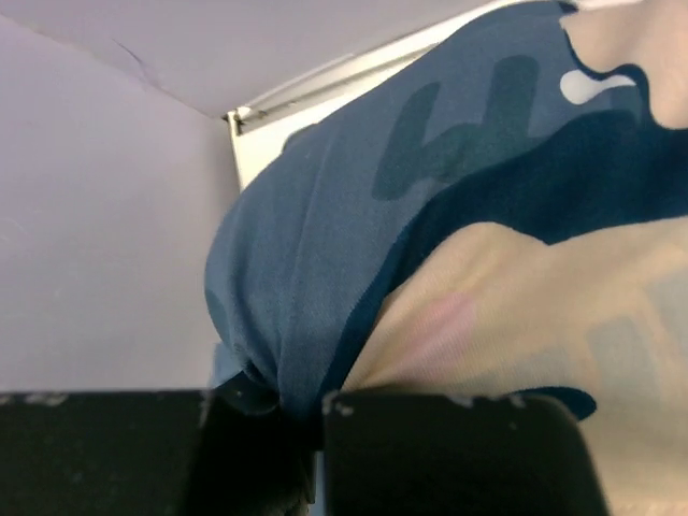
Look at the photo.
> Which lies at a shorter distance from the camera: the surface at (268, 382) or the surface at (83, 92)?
the surface at (268, 382)
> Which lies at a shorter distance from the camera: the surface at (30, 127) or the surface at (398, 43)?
the surface at (30, 127)
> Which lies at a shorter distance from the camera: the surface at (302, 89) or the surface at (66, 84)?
the surface at (66, 84)
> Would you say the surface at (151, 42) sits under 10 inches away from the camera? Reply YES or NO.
NO
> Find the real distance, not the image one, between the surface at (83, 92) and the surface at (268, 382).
17.2 inches
